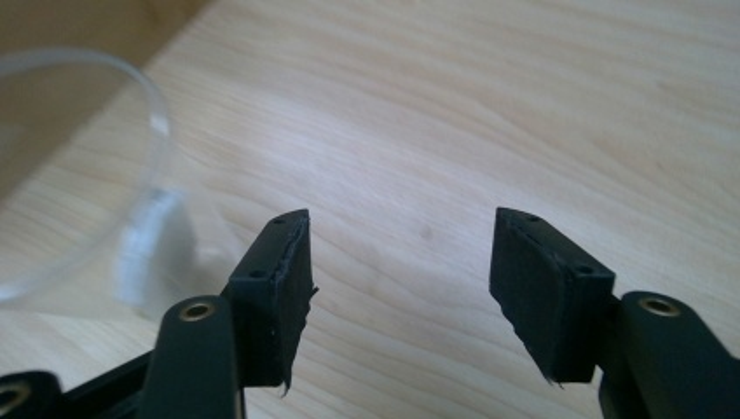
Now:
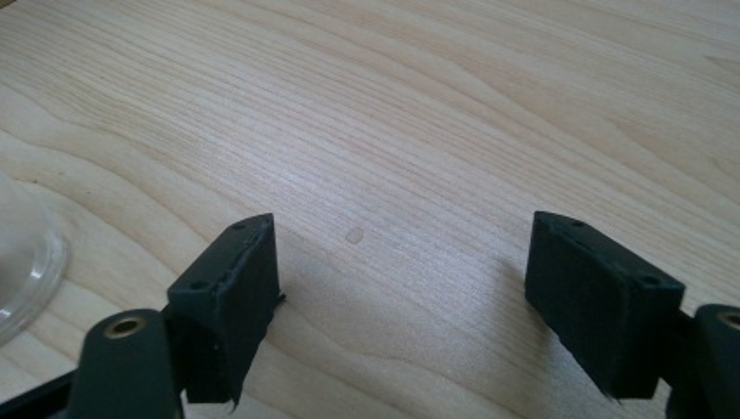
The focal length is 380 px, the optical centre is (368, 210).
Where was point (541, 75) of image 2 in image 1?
[540, 107]
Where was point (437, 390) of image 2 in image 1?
[488, 323]
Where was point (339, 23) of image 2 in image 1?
[388, 73]
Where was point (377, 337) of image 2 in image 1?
[449, 296]
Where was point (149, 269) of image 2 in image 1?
hidden
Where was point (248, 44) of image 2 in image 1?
[325, 96]
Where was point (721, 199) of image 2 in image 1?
[662, 192]
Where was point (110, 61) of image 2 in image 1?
[228, 118]
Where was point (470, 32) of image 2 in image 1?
[486, 74]
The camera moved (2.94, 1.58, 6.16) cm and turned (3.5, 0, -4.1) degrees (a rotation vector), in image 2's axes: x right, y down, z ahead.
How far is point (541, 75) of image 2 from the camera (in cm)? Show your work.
Same point in image 1: (540, 107)
Lens distortion: small
Corrected for the turn = (540, 107) rotated by (-3.5, 0, 4.1) degrees = (544, 144)
Parallax in y = 144 - 75 = 69 px
Pixels from centre = 144 - 210 = -66 px
Depth = (focal length * move down - pixels from centre * move ahead) / parallax = (380 * 1.58 - (-66) * 6.16) / 69 = (600.4 - (-406.56)) / 69 = 1006.96 / 69 = 14.6 cm
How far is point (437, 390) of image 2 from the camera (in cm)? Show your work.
Same point in image 1: (488, 323)
Lens distortion: small
Corrected for the turn = (488, 323) rotated by (-3.5, 0, 4.1) degrees = (481, 357)
Parallax in x = 481 - 437 = 44 px
Pixels from centre = 481 - 368 = 113 px
Depth = (focal length * move right - pixels from centre * move ahead) / parallax = (380 * 2.94 - 113 * 6.16) / 44 = (1117.2 - 696.08) / 44 = 421.12 / 44 = 9.6 cm
